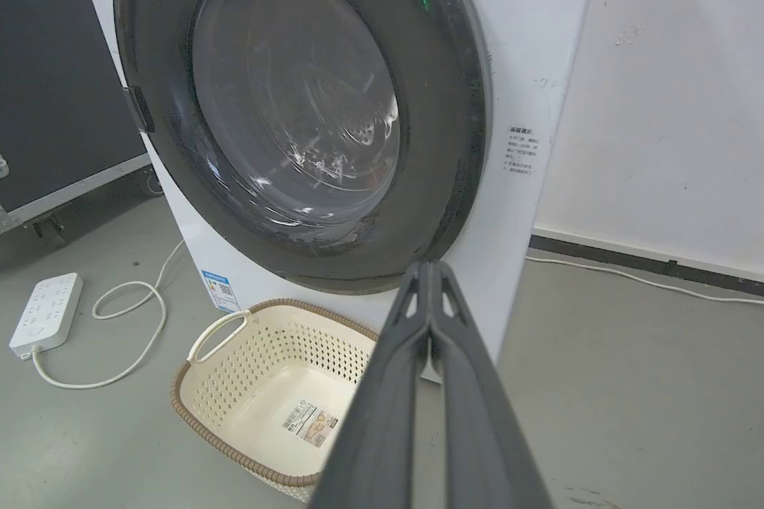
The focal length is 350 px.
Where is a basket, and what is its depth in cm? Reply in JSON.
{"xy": [274, 353], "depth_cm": 65.9}
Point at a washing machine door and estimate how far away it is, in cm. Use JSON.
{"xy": [303, 134], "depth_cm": 47.9}
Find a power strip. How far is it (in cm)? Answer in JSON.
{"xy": [47, 312], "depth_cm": 74.9}
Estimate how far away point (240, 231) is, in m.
0.53
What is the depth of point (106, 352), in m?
0.70
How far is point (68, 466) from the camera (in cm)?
52.2
